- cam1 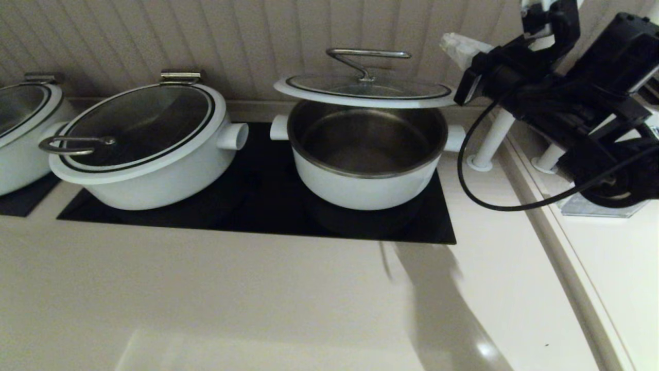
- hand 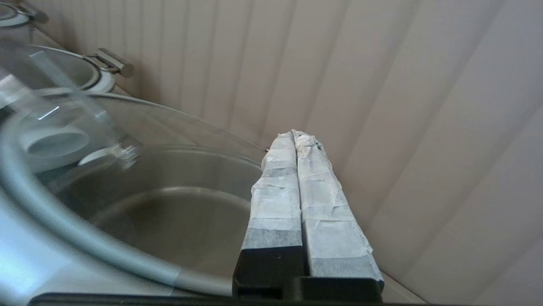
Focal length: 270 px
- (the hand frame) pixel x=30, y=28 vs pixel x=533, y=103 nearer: pixel x=533, y=103
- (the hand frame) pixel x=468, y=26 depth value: 0.264 m
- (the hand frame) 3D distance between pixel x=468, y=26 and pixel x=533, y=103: 0.095 m
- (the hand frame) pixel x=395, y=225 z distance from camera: 0.372 m
